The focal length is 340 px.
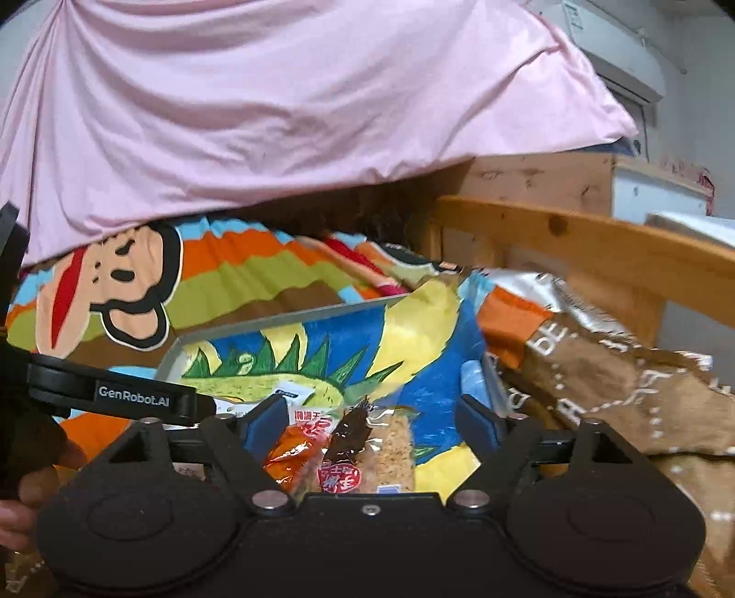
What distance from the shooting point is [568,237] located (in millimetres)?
319

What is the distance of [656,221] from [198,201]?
65.7 centimetres

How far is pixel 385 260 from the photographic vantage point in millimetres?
516

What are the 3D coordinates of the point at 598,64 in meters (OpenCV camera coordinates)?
(0.929, -1.033, 0.879)

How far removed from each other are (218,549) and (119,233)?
66.9 centimetres

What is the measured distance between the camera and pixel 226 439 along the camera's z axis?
0.254ft

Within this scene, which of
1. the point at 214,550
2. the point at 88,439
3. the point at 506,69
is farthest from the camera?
the point at 506,69

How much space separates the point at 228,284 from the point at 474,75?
53.1 cm

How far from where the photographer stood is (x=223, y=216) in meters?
0.560

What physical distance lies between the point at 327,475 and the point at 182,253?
0.449 metres

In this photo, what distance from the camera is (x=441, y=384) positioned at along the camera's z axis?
303mm

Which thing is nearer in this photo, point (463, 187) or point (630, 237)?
point (630, 237)

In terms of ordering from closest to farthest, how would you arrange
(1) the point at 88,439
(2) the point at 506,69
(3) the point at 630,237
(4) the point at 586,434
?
(4) the point at 586,434, (3) the point at 630,237, (1) the point at 88,439, (2) the point at 506,69

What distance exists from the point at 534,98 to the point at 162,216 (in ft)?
2.285

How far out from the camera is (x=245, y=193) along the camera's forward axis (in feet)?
1.746

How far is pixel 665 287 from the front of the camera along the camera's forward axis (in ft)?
0.701

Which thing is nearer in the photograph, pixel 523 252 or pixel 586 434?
pixel 586 434

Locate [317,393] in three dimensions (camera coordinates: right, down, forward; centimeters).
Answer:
(-5.3, 7.4, 32.7)

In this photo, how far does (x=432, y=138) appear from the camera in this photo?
19.87 inches

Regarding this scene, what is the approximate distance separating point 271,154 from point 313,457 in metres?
0.489

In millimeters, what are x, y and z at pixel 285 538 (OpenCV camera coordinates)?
(-14, 36, 46)

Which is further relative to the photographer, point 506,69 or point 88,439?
point 506,69

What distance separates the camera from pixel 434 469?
0.763 feet
